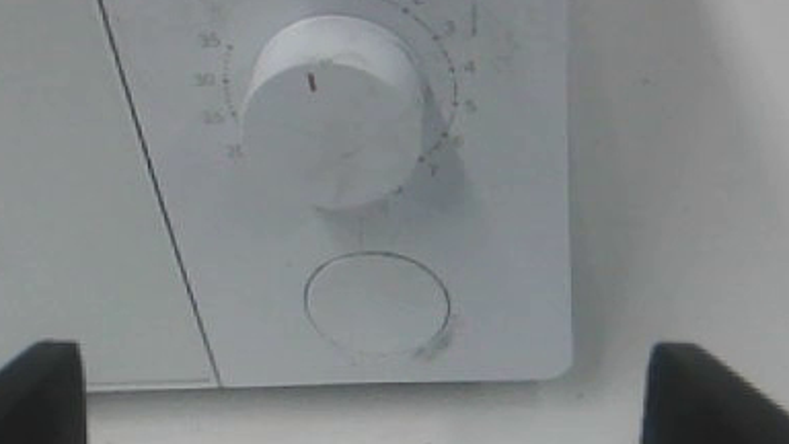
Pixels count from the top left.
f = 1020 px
[INFO] tool tip to the white timer dial seen at [335, 93] along axis: 0.085 meters
[INFO] remaining stroke from the jaw tips to the round button seen at [372, 303]: 0.118 meters
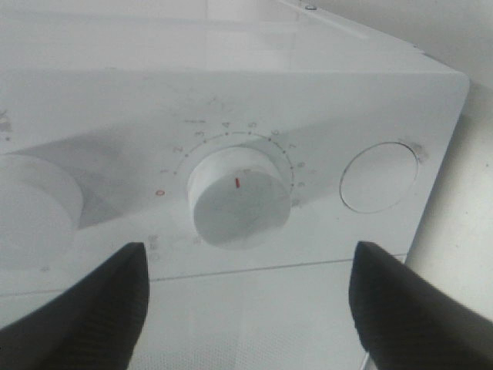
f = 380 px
[INFO] tool tip to the round button seen at [239, 193] along axis: 0.020 meters
